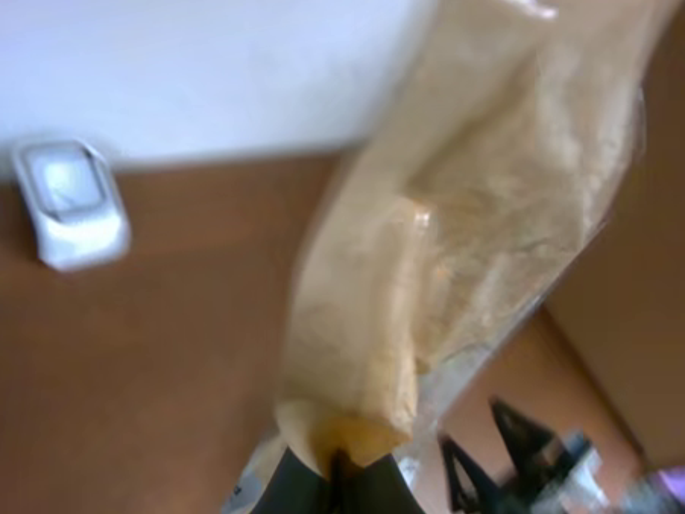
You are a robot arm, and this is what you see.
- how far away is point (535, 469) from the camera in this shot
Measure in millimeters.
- 544 millimeters
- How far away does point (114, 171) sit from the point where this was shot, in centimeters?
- 70.3 centimeters
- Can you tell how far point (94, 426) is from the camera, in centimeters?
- 52.1 centimeters
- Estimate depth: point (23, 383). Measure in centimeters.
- 51.0 centimeters
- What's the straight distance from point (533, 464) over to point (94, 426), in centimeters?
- 48.0 centimeters
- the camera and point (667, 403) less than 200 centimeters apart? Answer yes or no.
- yes
